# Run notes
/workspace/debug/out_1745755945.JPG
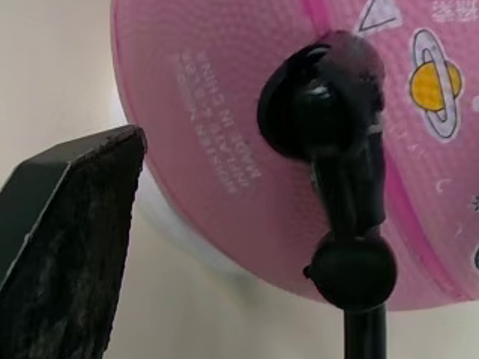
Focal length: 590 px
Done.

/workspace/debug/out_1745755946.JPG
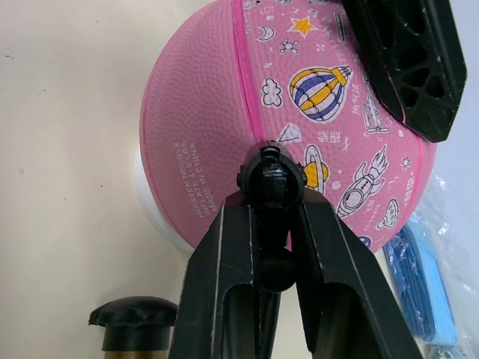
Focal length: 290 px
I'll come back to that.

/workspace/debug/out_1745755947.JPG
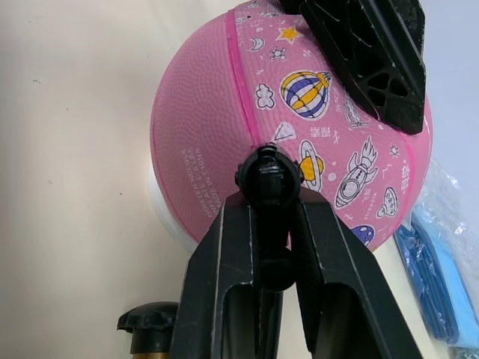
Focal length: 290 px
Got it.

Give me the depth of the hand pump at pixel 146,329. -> 6.1 in
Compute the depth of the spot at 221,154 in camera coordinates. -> 4.4 in
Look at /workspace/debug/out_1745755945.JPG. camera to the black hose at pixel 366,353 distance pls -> 4.0 in
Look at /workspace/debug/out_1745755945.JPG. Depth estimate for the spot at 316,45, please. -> 3.4 in
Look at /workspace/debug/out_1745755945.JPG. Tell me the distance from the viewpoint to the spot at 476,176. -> 4.1 in
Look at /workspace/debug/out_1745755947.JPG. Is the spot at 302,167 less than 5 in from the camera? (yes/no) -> yes
